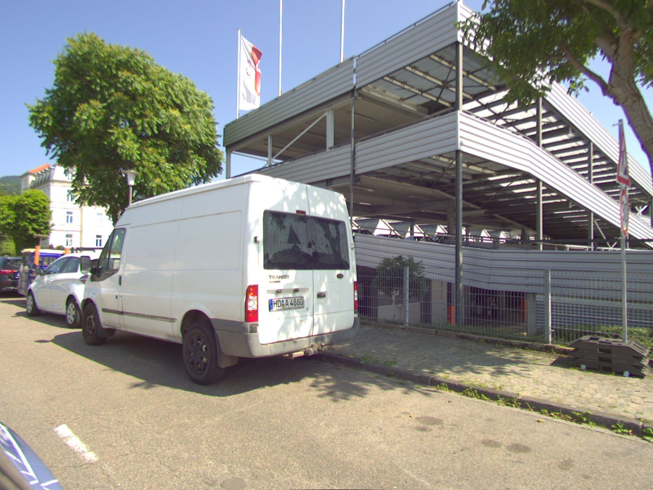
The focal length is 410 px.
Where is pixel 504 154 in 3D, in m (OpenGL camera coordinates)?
(5.71, 2.81, -12.84)

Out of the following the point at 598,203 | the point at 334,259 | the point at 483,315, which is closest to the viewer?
the point at 334,259

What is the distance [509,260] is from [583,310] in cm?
207

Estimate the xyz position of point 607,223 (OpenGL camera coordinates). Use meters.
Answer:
(14.19, 1.03, -20.11)

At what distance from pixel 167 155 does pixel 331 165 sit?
29.8 feet

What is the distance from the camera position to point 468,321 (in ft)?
79.0

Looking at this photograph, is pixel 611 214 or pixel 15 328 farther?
pixel 611 214

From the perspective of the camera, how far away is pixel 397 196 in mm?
19994

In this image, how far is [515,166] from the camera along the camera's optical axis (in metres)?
13.2

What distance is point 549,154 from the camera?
48.0ft

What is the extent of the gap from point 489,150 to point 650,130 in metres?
6.03

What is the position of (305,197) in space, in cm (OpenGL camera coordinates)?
(-25, 56, -491)

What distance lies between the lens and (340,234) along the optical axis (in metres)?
5.31

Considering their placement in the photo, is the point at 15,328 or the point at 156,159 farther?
the point at 156,159

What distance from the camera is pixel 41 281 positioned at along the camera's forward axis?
9899 mm

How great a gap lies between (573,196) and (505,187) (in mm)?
2875

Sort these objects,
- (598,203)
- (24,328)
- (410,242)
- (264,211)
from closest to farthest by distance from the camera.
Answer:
(264,211) < (24,328) < (410,242) < (598,203)

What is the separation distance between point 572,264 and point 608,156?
42.3ft

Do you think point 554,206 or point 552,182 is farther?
point 554,206

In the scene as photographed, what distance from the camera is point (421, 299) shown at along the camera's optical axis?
7228 millimetres

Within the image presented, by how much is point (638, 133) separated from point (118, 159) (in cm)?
1992

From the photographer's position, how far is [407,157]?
41.2 ft

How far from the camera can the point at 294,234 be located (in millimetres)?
4655
